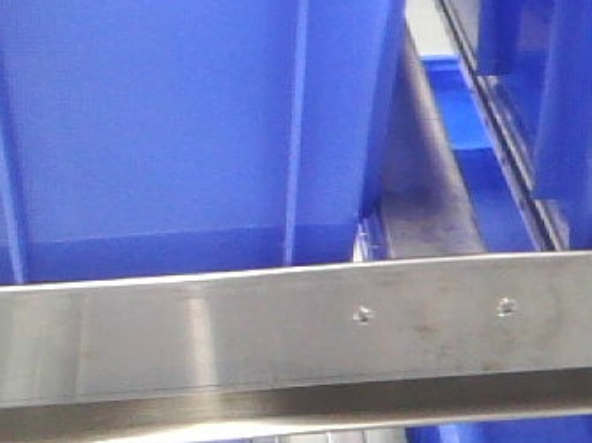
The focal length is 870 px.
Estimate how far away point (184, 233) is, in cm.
33.6
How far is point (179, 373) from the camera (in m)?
0.35
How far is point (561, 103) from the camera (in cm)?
34.7
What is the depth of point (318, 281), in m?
0.34
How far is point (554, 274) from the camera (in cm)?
34.1
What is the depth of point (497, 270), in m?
0.34
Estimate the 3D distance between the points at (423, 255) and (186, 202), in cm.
9.4
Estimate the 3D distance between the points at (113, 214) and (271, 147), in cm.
6.5
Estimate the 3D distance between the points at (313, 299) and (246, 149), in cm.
6.9
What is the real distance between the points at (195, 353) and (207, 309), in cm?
2.5
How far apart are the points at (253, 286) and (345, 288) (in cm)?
3.6
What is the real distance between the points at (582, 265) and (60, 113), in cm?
20.5
